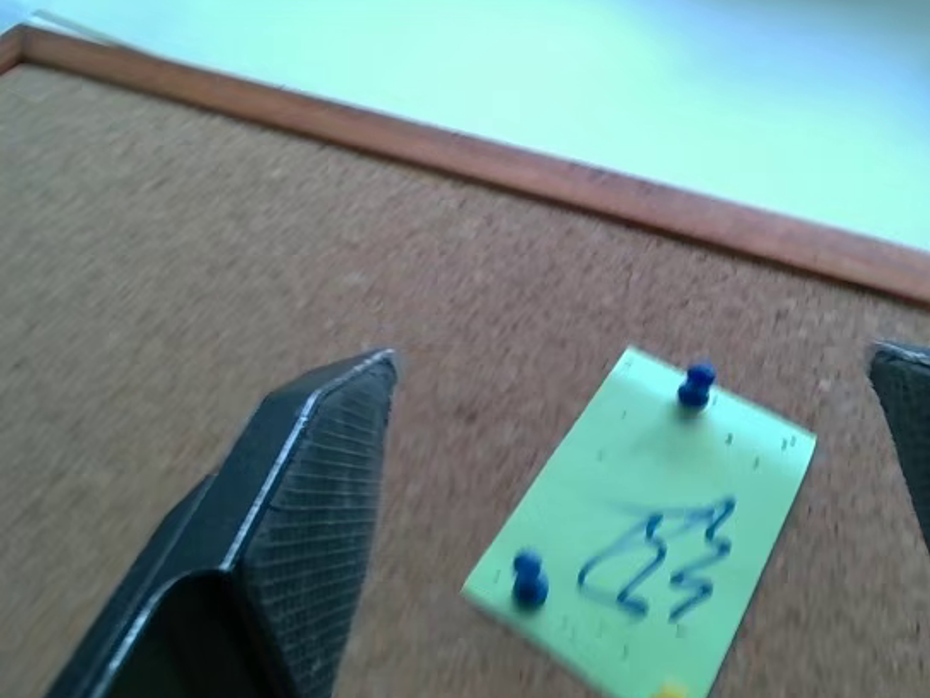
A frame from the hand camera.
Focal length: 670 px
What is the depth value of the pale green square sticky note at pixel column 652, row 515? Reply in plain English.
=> From where the picture was taken, the pale green square sticky note at pixel column 652, row 515 is about 0.153 metres away.
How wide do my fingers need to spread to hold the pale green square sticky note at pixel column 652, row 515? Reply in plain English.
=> From the image, the width of the pale green square sticky note at pixel column 652, row 515 is estimated at 0.053 metres.
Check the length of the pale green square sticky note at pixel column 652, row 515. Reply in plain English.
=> The longest measurement of the pale green square sticky note at pixel column 652, row 515 is around 0.075 metres.
